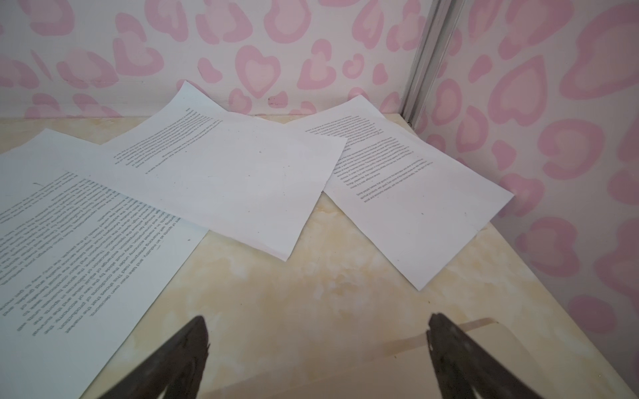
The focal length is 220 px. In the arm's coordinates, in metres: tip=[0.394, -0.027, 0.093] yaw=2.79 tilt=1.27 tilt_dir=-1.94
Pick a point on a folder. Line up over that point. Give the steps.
Folder: at (345, 380)
Where the gripper would land: (308, 373)
Error right in the image ≈ 0.025 m
Error up in the image ≈ -0.004 m
Image right, in the arm's axes = (cos(yaw), sin(yaw)) = (cos(2.79), sin(2.79)) = (-0.939, 0.344)
Image up, in the arm's axes = (-sin(yaw), cos(yaw)) = (-0.344, -0.939)
Move = error right × image right + error up × image up = 0.025 × (-0.939, 0.344) + (-0.004) × (-0.344, -0.939) = (-0.022, 0.012) m
New position = tip + move = (0.394, -0.027) + (-0.022, 0.012) = (0.372, -0.015) m
Length of the move = √((-0.022)² + 0.012²) = 0.025 m
Lined up already (within 0.02 m)? 0.025 ≥ 0.02, so no
